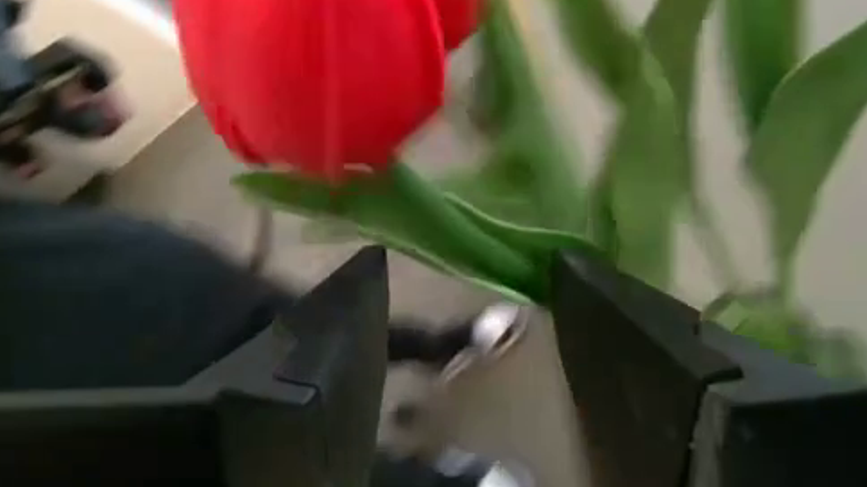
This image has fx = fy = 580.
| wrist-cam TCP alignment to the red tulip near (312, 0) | left 0.03 meters, then up 0.05 meters |
